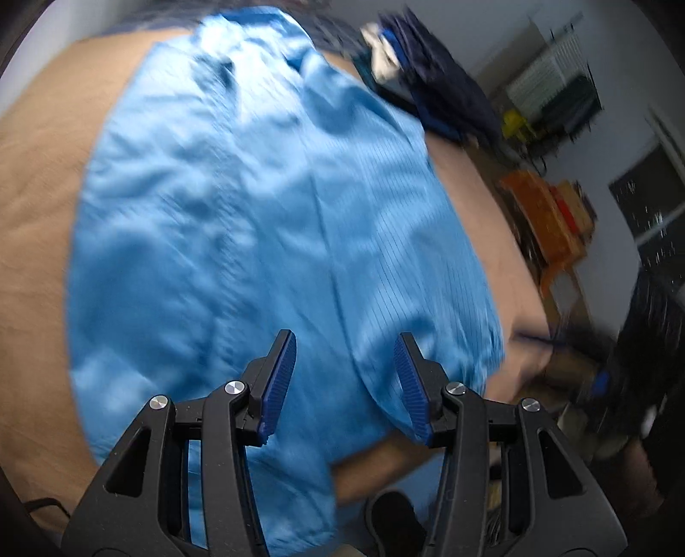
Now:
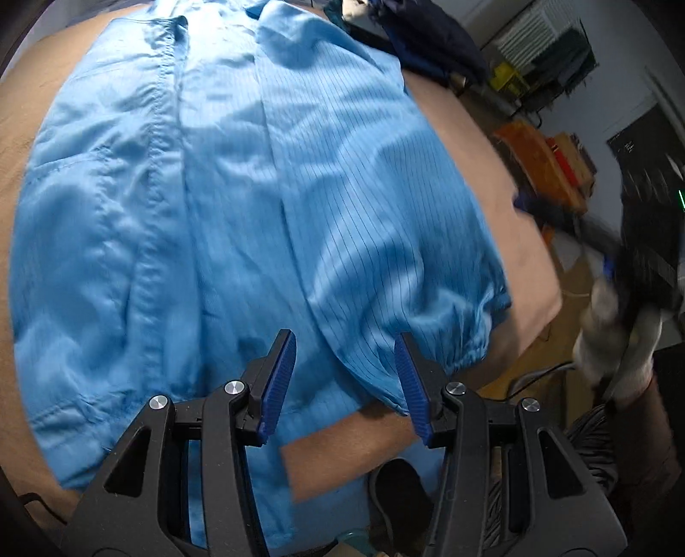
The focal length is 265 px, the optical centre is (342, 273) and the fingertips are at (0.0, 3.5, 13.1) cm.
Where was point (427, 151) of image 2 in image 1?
[445, 229]
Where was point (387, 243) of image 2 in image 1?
[414, 313]
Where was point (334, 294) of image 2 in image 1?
[374, 352]
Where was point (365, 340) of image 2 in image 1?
[392, 386]
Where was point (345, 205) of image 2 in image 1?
[381, 279]
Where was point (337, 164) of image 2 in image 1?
[374, 241]
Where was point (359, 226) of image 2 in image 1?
[392, 298]
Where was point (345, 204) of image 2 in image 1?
[381, 278]
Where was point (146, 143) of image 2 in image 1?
[213, 204]
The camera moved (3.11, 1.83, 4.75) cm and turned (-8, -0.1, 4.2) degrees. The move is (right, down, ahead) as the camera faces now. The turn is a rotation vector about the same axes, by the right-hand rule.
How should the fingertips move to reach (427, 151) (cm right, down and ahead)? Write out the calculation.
Same point in image 1: (445, 229)
Lens distortion: too large to triangulate
Estimated depth ≈ 21.8 cm
Right of the camera ≈ 7.9 cm
Down from the camera ≈ -11.3 cm
Offset = (right, down, depth) - fingertips = (7.9, -11.3, 21.8) - (0.0, 3.5, 13.1) = (7.9, -14.8, 8.7) cm
Between the fingers? no
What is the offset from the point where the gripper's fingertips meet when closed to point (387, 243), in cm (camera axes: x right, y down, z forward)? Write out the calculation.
Same point in image 1: (414, 313)
Lens distortion: too large to triangulate
Estimated depth ≈ 16.5 cm
Right of the camera = (x - centre x) · depth / focal length = (387 - 342) · 16.5 / 265 = 2.8 cm
Down from the camera = (y - centre y) · depth / focal length = (243 - 273) · 16.5 / 265 = -1.9 cm
Offset = (right, down, depth) - fingertips = (2.8, -1.9, 16.5) - (0.0, 3.5, 13.1) = (2.8, -5.4, 3.4) cm
Between the fingers? no
